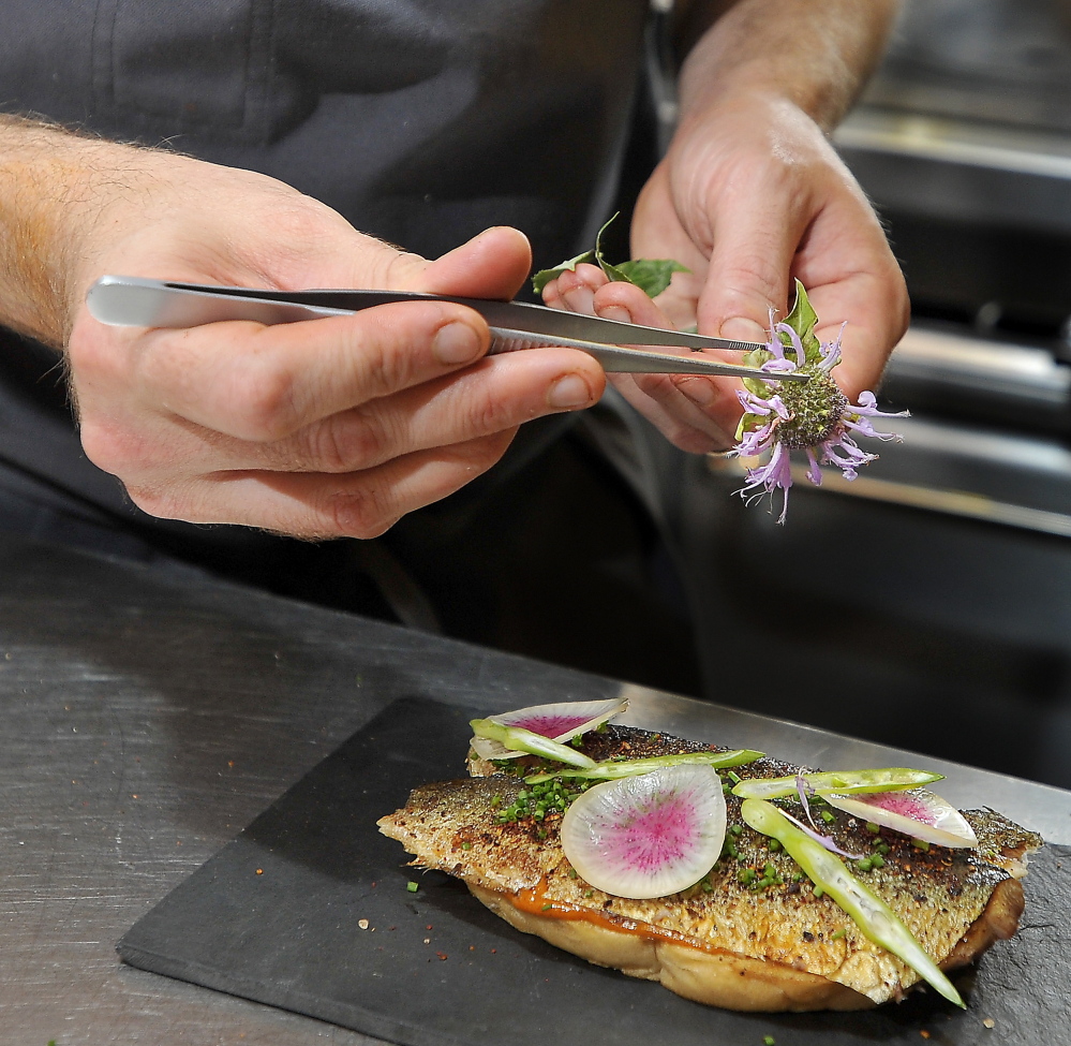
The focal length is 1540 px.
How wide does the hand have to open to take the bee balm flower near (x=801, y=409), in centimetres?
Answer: 3.8 centimetres
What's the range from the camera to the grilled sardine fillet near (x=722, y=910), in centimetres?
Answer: 34.7 centimetres
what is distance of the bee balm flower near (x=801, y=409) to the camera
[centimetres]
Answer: 34.9 centimetres
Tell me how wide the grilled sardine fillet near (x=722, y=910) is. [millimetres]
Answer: 54 millimetres
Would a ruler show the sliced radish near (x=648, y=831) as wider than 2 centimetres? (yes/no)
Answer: yes
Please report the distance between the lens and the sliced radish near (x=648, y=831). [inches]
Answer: 14.1 inches
